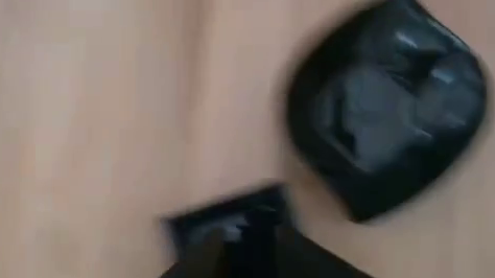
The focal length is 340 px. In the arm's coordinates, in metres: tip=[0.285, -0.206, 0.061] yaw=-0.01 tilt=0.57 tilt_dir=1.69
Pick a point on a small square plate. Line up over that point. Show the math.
Small square plate: pixel (235, 219)
Going straight down, the gripper lands at: (252, 249)
Offset right in the picture ≈ -0.008 m
Offset up in the picture ≈ 0.015 m
Picture right, in the arm's axes = (cos(yaw), sin(yaw)) = (cos(-0.01), sin(-0.01)) = (1.000, -0.010)
Picture up, in the arm's axes = (-sin(yaw), cos(yaw)) = (0.010, 1.000)
Move = offset right * picture right + offset up * picture up = -0.008 * (1.000, -0.010) + 0.015 * (0.010, 1.000) = (-0.008, 0.015) m
New position = tip + move = (0.285, -0.206) + (-0.008, 0.015) = (0.277, -0.191) m
Distance to move = sqrt((-0.008)^2 + 0.015^2) = 0.017 m
Lined up before the move (within 0.02 m)? 0.017 < 0.02, so yes
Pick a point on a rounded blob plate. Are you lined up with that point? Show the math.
Rounded blob plate: pixel (386, 103)
Going straight down, the gripper lands at: (252, 249)
Offset right in the picture ≈ 0.060 m
Offset up in the picture ≈ 0.062 m
Picture right, in the arm's axes = (cos(yaw), sin(yaw)) = (cos(-0.01), sin(-0.01)) = (1.000, -0.010)
Picture up, in the arm's axes = (-sin(yaw), cos(yaw)) = (0.010, 1.000)
Move = offset right * picture right + offset up * picture up = 0.060 * (1.000, -0.010) + 0.062 * (0.010, 1.000) = (0.061, 0.061) m
New position = tip + move = (0.285, -0.206) + (0.061, 0.061) = (0.346, -0.145) m
Distance to move = sqrt(0.061^2 + 0.061^2) = 0.086 m
Lined up (within 0.02 m)? 0.086 >= 0.02, so no
